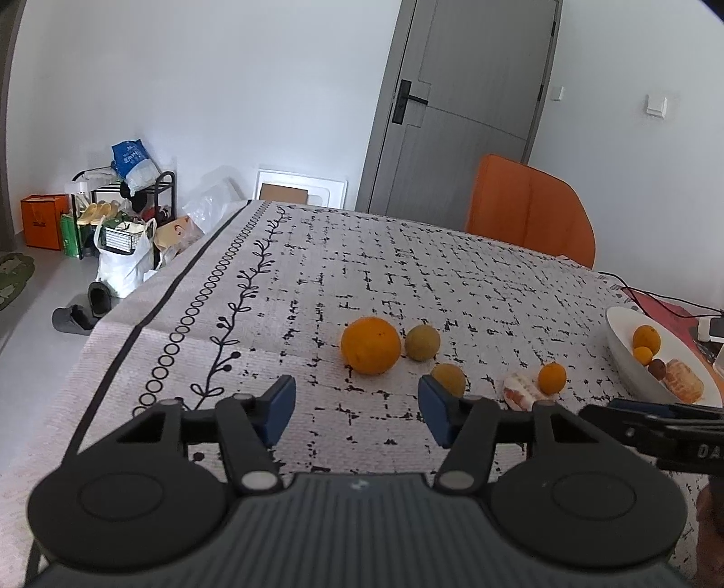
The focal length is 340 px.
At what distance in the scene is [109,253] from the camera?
1.244 m

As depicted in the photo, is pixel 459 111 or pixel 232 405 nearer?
pixel 232 405

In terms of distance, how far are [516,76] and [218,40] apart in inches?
60.93

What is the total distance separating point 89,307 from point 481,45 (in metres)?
2.305

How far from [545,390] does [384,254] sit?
23.8cm

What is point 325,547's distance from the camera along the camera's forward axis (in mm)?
42

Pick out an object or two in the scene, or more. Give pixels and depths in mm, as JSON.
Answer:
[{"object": "grey door", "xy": [457, 104], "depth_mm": 1447}, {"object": "orange chair", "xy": [530, 208], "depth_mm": 826}]

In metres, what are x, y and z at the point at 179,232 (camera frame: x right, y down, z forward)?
(-0.879, -0.342, 1.457)

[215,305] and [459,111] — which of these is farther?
[459,111]

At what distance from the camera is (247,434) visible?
0.249ft

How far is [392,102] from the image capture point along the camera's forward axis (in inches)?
56.42

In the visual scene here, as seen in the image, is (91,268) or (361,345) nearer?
(361,345)

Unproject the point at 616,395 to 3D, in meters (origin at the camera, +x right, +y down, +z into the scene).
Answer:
(0.246, 0.089, 0.244)

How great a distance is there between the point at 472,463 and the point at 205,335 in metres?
0.198

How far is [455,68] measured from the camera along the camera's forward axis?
4.402 ft

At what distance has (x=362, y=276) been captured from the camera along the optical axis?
13.04 inches

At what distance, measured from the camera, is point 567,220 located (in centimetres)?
82.3

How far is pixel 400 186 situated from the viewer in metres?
1.663
